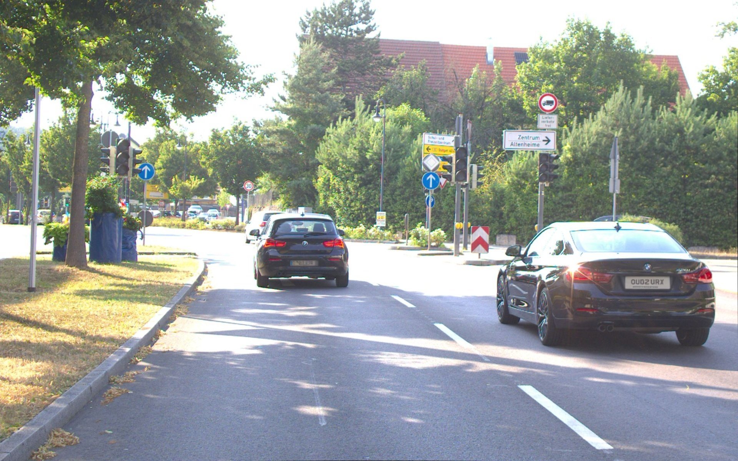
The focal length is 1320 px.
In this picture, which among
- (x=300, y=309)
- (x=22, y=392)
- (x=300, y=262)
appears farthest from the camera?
(x=300, y=262)

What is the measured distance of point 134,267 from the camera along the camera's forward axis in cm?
2924

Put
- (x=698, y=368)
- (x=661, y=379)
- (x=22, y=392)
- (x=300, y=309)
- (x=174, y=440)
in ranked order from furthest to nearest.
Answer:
1. (x=300, y=309)
2. (x=698, y=368)
3. (x=661, y=379)
4. (x=22, y=392)
5. (x=174, y=440)

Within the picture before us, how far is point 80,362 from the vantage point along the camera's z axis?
12.1 metres

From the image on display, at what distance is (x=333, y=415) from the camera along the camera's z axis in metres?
9.80

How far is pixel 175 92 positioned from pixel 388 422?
18.4m

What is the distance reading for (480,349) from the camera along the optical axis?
14.5 m

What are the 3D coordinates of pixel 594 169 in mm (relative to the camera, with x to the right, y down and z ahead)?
(10285, -2541, 59549)

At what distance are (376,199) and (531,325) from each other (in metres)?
52.7

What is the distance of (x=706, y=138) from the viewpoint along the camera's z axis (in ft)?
184

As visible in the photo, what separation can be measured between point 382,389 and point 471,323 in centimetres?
656

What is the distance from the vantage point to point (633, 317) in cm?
1341

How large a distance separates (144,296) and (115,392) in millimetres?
9938

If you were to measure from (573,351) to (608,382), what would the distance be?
7.82 feet

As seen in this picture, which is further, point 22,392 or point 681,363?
point 681,363

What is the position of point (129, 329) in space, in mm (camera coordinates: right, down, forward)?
(-2741, 1187, 15221)

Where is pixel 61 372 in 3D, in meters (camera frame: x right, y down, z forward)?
(-2.65, 1.26, 11.43)

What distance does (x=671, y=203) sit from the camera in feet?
187

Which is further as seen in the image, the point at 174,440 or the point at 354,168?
the point at 354,168

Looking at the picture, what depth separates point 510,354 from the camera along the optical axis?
1397 cm

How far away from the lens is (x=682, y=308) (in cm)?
1351

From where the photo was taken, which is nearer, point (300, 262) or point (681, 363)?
point (681, 363)

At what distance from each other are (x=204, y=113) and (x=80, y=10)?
1198 cm
